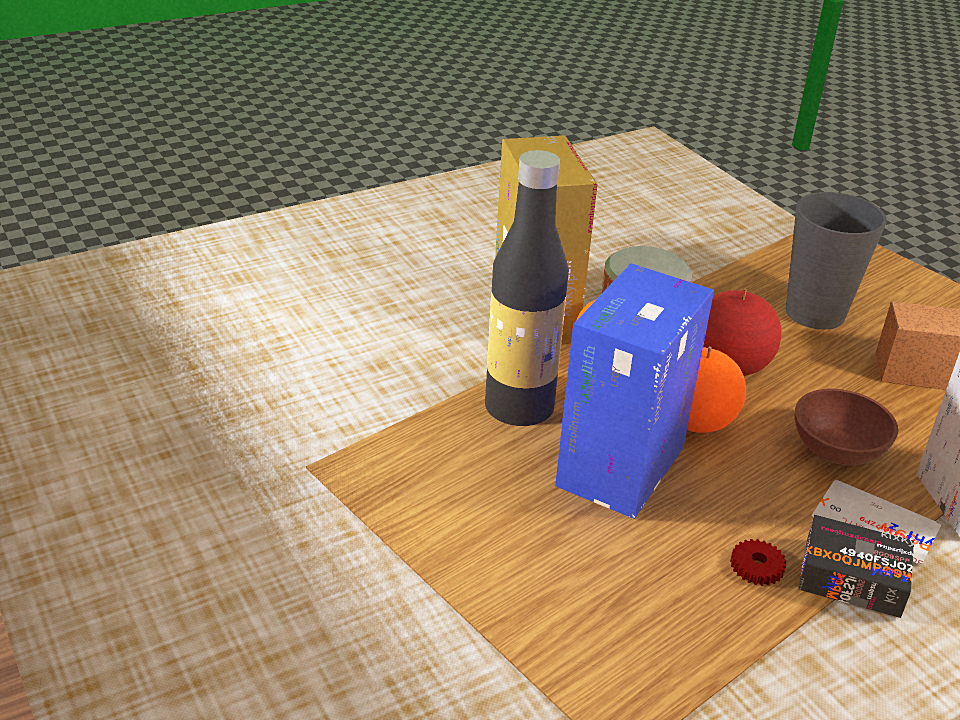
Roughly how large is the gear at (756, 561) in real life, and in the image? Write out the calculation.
True size ≈ 3.9 cm
Opposite edges: (731, 555), (784, 568)
Size in the image = √((784 − 731)² + (568 − 555)²) = 55 px
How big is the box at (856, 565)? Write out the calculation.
True size ≈ 7.3 cm
Opposite edges: (805, 552), (911, 580)
Size in the image = √((911 − 805)² + (580 − 552)²) = 110 px
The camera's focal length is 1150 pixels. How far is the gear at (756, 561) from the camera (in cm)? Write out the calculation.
Depth = focal length × true size / size in the image = 1150 × 3.9 / 55 = 81.5 cm
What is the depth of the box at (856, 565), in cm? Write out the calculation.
Depth = focal length × true size / size in the image = 1150 × 7.3 / 110 = 76.3 cm
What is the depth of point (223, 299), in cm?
109.9
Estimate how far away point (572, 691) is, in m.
0.743
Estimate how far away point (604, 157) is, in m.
1.387
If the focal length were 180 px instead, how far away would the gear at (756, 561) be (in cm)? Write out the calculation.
Depth = focal length × true size / size in the image = 180 × 3.9 / 55 = 12.8 cm
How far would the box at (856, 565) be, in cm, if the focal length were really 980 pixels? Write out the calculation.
Depth = focal length × true size / size in the image = 980 × 7.3 / 110 = 65.0 cm
